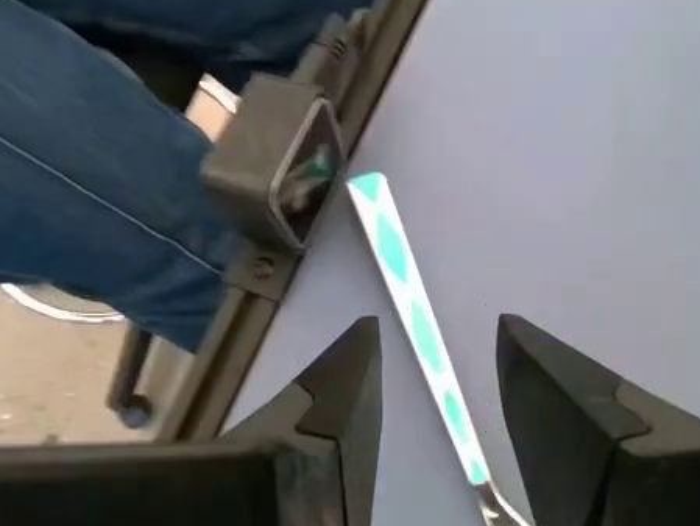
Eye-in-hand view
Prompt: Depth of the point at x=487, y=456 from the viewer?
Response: 7.2in

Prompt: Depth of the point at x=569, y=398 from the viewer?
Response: 2.7in

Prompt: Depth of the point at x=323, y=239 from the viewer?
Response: 8.4in

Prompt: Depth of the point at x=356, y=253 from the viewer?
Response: 8.3in

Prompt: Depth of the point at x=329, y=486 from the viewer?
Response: 2.2in

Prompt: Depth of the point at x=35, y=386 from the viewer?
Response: 40.1in

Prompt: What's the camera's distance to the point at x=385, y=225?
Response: 8.1in

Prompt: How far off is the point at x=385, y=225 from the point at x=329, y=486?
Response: 6.1in

